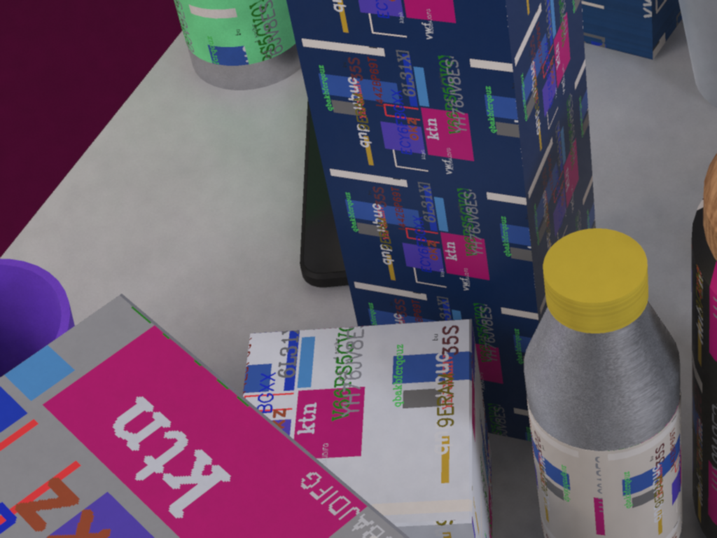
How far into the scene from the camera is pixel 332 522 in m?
0.234

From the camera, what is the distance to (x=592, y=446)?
0.502m

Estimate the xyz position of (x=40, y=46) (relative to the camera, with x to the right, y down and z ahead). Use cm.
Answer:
(-41.5, -29.1, 216.0)

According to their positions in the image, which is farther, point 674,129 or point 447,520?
point 674,129

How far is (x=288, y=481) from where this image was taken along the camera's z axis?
240 millimetres

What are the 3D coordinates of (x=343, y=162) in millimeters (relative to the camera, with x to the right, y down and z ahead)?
(-5, -35, 540)

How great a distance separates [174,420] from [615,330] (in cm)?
24.8

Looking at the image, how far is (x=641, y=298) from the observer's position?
0.476m

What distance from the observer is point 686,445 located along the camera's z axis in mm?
603

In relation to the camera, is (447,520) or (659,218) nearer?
(447,520)

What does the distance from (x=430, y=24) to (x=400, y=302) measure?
129mm

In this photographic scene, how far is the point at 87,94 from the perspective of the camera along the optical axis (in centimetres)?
207.5

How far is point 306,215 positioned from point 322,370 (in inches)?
6.46

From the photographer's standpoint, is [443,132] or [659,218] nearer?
[443,132]

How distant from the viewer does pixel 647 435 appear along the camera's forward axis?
50.1 centimetres

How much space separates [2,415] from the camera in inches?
10.13
